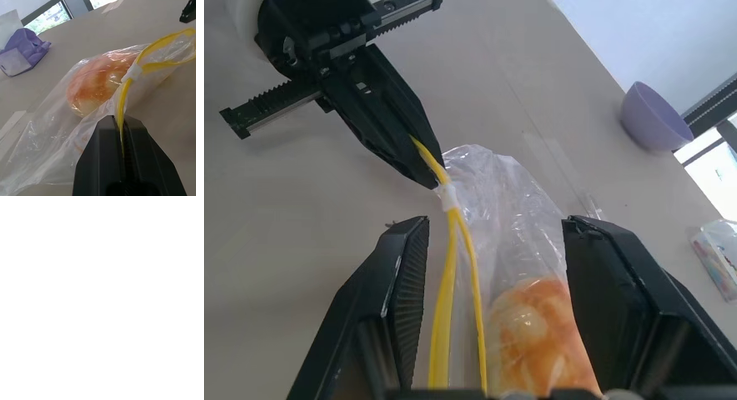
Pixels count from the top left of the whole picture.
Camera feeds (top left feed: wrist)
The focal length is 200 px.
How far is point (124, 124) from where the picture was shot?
8.4 cm

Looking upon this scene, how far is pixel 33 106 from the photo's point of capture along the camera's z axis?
0.293 metres

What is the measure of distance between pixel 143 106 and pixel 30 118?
16.0 centimetres

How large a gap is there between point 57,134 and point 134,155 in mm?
155

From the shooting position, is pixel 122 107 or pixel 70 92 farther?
pixel 70 92

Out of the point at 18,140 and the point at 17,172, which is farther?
the point at 18,140

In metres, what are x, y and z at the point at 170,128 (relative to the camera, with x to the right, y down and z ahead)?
(0.052, 0.022, 0.140)

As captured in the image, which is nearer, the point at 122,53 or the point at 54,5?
the point at 122,53

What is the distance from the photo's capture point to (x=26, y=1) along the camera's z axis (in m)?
0.920

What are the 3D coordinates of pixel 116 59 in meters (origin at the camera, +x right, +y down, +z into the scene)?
(0.019, -0.039, 0.205)

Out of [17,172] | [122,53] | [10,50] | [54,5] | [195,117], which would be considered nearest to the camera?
[195,117]

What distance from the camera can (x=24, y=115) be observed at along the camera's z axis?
0.929 ft

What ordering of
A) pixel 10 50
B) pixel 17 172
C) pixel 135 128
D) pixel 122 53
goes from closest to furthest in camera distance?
pixel 135 128 → pixel 17 172 → pixel 122 53 → pixel 10 50

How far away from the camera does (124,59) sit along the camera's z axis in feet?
0.665

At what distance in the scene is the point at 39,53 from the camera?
47.8cm

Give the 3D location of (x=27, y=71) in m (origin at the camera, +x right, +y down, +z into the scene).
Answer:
(-0.167, -0.060, 0.465)

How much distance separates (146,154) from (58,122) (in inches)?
6.65

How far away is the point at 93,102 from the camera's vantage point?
0.187 m

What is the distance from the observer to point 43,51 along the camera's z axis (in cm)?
49.1

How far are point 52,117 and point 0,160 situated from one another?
0.251ft

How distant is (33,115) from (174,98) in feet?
0.613

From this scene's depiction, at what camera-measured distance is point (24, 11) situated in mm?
904
